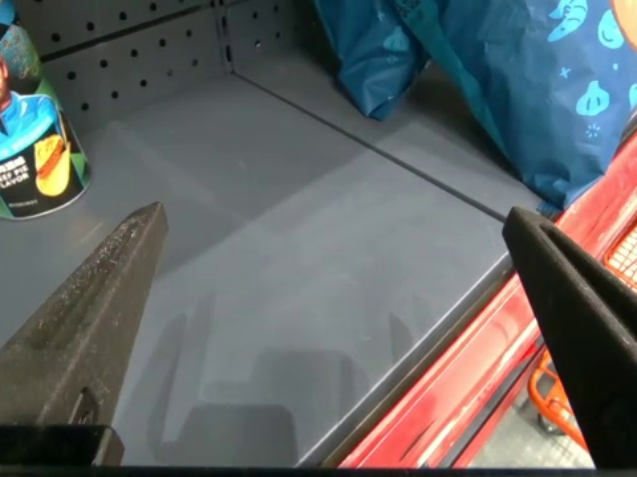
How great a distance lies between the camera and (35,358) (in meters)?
0.073

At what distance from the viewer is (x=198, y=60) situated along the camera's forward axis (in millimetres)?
388

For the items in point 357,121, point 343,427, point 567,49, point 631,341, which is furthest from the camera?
point 357,121

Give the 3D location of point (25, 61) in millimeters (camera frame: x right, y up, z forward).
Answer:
(-171, 103, 245)

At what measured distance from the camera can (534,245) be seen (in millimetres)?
111

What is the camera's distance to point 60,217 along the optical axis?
27.3 cm

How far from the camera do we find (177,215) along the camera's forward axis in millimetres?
274

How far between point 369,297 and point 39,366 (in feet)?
0.608

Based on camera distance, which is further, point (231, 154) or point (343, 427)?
point (231, 154)

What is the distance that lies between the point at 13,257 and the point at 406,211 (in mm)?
243

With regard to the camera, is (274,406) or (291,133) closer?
(274,406)

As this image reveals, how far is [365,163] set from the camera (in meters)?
0.313

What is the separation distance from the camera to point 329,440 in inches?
7.37

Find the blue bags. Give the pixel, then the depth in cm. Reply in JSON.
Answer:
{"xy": [527, 80], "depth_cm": 27.6}

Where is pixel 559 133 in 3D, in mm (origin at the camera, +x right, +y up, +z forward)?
(150, 66, 275)

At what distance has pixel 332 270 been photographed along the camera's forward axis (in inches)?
9.86

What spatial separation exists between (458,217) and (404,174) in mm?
50

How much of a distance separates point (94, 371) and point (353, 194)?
228mm
